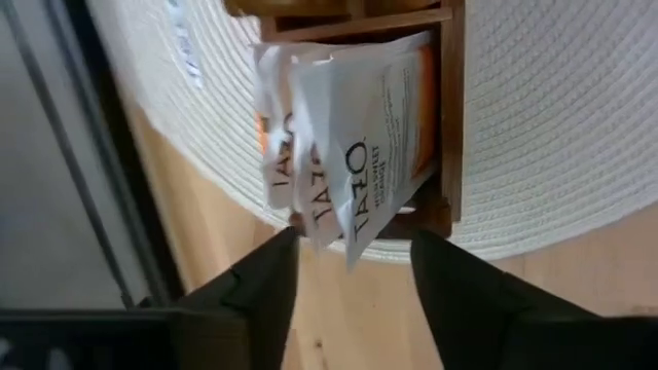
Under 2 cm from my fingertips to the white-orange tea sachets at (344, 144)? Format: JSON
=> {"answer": false}
